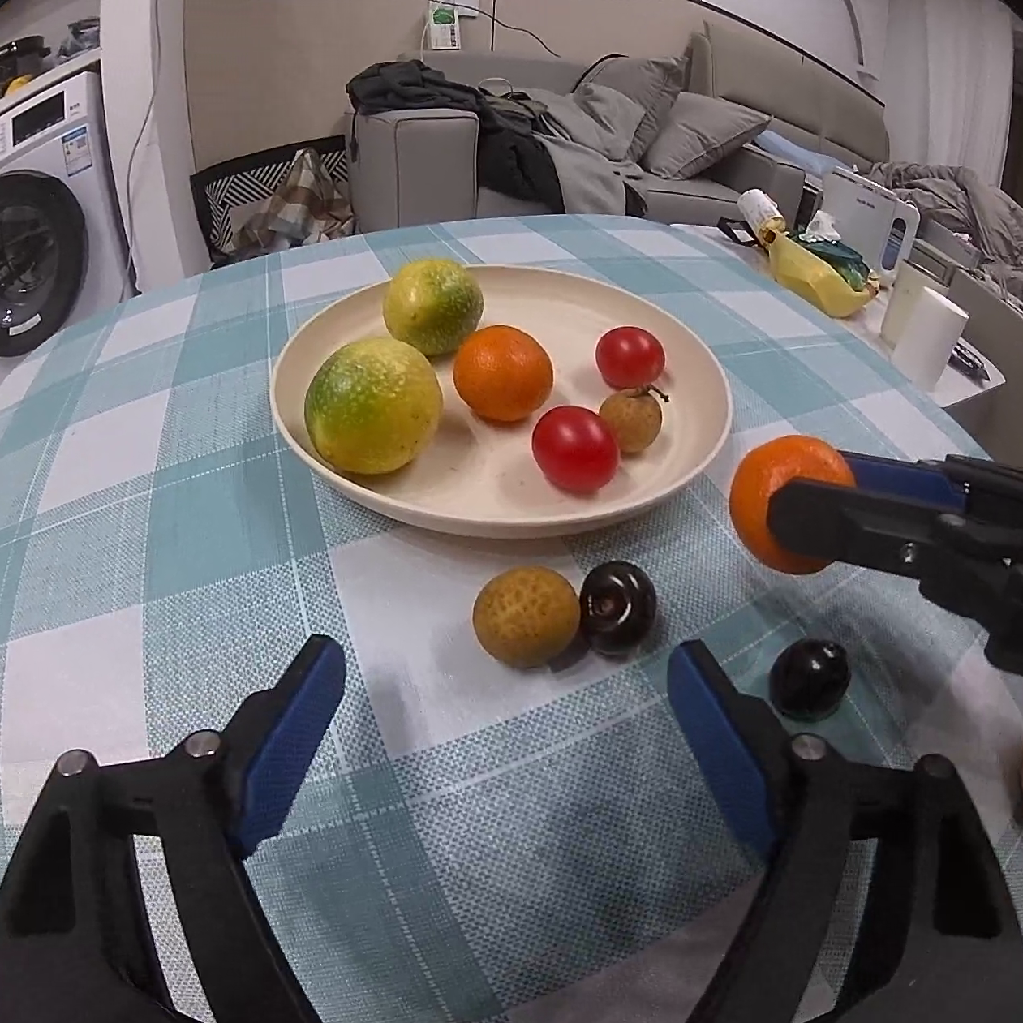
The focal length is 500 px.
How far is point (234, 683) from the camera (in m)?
0.128
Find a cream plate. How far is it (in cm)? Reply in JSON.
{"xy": [713, 406], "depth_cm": 19.5}
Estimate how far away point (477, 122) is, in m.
0.803
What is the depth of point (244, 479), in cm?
18.5
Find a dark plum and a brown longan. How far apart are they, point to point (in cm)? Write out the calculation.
Dark plum: at (617, 606), depth ≈ 13.1 cm
Brown longan: at (526, 616), depth ≈ 12.3 cm
Offset in the image plane ≈ 2.5 cm
Depth offset = 13.1 − 12.3 = 0.8 cm
Distance = √(offset in the image plane² + depth offset²) = √(2.5² + 0.8²) = 2.6 cm
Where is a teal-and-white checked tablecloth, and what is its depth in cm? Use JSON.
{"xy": [111, 504], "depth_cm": 17.1}
